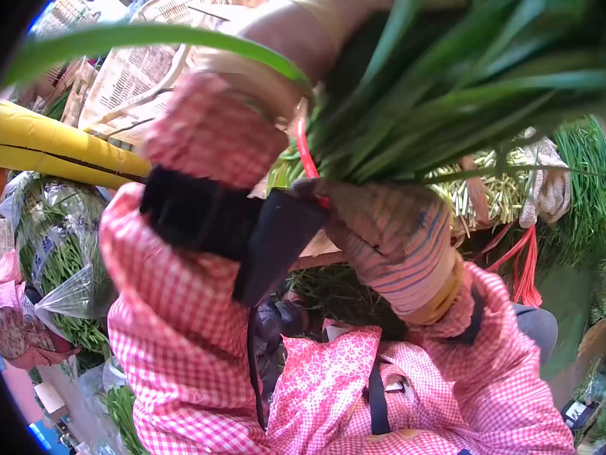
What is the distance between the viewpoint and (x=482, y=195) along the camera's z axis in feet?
0.965

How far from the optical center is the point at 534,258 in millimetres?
347

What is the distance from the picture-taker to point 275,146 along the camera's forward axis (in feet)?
0.368

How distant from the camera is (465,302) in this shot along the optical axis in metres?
0.135

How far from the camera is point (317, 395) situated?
0.946 ft

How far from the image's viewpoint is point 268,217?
4.72 inches

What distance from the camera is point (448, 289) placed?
13.0 cm

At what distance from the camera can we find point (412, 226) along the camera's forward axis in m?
0.108

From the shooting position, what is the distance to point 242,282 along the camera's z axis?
0.125 meters

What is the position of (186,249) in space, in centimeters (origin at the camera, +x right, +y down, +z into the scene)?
(-5.8, 1.1, 10.4)
